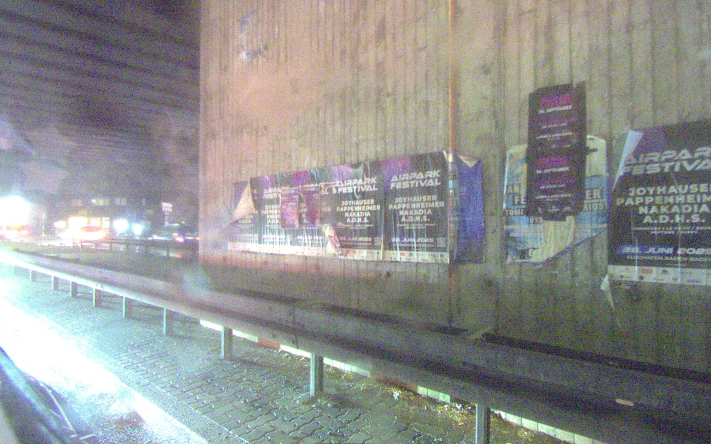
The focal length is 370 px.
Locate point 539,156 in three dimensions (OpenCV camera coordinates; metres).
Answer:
(1.22, -0.40, 2.38)

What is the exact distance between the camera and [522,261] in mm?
2414

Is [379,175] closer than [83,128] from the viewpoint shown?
Yes

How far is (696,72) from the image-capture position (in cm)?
192

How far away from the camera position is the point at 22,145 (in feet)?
52.9

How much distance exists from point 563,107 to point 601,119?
217 millimetres

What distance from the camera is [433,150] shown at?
2857 millimetres

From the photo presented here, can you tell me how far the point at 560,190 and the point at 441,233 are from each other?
0.84 meters

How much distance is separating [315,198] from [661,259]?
264 centimetres

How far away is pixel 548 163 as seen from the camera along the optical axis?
2.33 metres

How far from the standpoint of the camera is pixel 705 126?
1.87 meters

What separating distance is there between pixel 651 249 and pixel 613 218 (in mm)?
238

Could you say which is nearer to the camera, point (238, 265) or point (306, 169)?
point (306, 169)

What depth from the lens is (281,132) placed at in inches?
155

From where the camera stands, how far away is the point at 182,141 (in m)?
15.7

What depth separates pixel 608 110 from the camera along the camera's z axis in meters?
2.12

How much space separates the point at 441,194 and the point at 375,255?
0.77 m

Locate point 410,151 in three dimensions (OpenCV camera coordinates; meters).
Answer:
(0.49, -0.54, 2.99)

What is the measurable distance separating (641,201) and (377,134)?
189 centimetres

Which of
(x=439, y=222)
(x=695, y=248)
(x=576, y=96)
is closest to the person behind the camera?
(x=695, y=248)

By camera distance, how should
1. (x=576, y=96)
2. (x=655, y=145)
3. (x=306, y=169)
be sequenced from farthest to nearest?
1. (x=306, y=169)
2. (x=576, y=96)
3. (x=655, y=145)

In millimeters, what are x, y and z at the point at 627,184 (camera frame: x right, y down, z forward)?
(1560, -199, 2077)

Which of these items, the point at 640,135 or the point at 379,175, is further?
the point at 379,175
